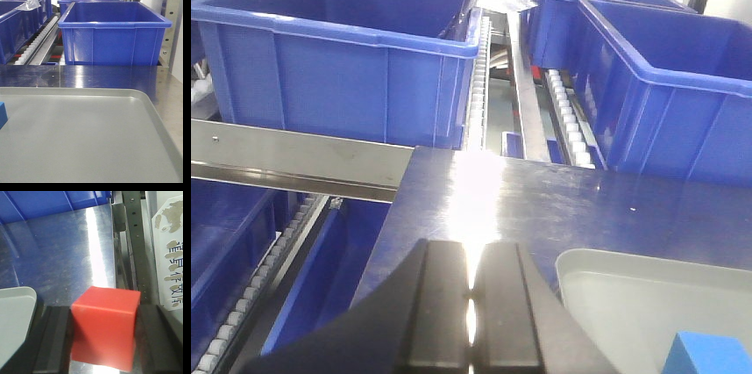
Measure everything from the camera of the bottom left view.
The steel deck near (51, 247) is how far from the camera? In millimeters, please.
Close to 460 mm.
Determine the physical width of the red block near (106, 326). In millimeters, please.
Approximately 32 mm.
camera to the red block near (106, 326) distance pls
In millimeters, please.
Looks like 112 mm.
